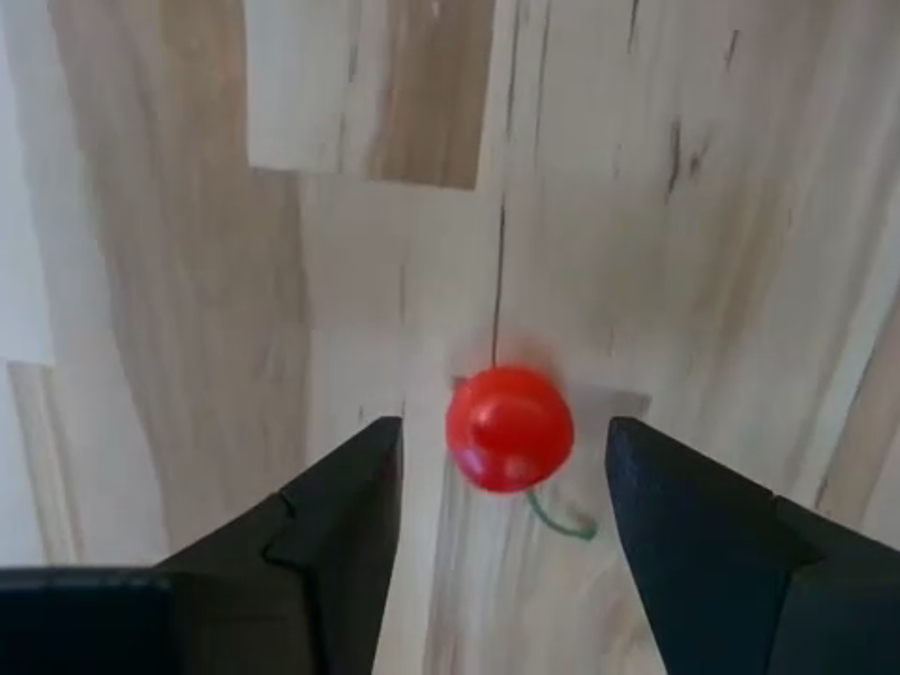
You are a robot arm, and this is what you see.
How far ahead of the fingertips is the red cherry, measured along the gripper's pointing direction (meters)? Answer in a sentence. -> I'd say 0.011 m.
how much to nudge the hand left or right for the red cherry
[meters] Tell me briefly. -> 0.001 m left, approximately.
